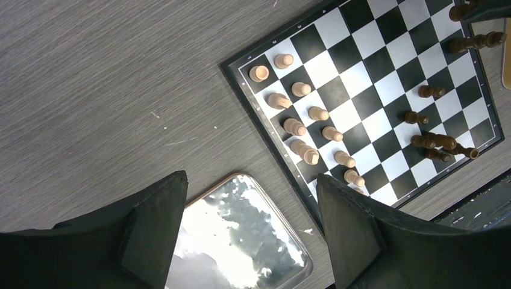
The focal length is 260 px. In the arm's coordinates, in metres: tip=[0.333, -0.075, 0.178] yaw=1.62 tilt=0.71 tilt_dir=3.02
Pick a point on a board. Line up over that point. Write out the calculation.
Board: at (366, 45)
Where the gripper would land: (231, 136)
Gap right in the image ≈ 0.153 m
Gap up in the image ≈ 0.105 m
Image right, in the arm's axes = (cos(yaw), sin(yaw)) = (cos(1.62), sin(1.62)) = (-0.049, 0.999)
Image up, in the arm's axes = (-sin(yaw), cos(yaw)) = (-0.999, -0.049)
Move = gap right × image right + gap up × image up = 0.153 × (-0.049, 0.999) + 0.105 × (-0.999, -0.049) = (-0.112, 0.148) m
Goal = tip + move = (0.333, -0.075) + (-0.112, 0.148) = (0.221, 0.073) m
Distance to move = √((-0.112)² + 0.148²) = 0.186 m
Lined up before the move (within 0.02 m)? 0.186 ≥ 0.02, so no
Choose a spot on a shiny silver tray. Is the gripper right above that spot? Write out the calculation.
Shiny silver tray: at (240, 250)
Where the gripper would land: (231, 136)
Gap right in the image ≈ 0.011 m
Gap up in the image ≈ -0.152 m
Image right, in the arm's axes = (cos(yaw), sin(yaw)) = (cos(1.62), sin(1.62)) = (-0.049, 0.999)
Image up, in the arm's axes = (-sin(yaw), cos(yaw)) = (-0.999, -0.049)
Move = gap right × image right + gap up × image up = 0.011 × (-0.049, 0.999) + (-0.152) × (-0.999, -0.049) = (0.151, 0.018) m
Goal = tip + move = (0.333, -0.075) + (0.151, 0.018) = (0.484, -0.057) m
Distance to move = √(0.151² + 0.018²) = 0.152 m
Lined up (within 0.02 m)? 0.152 ≥ 0.02, so no
